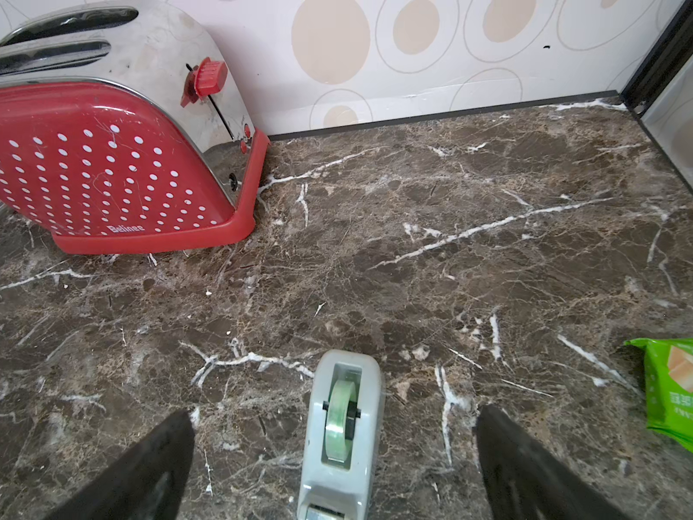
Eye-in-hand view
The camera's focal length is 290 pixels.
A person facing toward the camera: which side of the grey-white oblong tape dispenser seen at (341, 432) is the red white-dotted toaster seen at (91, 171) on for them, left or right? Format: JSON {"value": "right"}
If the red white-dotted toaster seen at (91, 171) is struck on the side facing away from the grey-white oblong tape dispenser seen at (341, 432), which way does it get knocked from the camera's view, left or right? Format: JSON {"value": "right"}
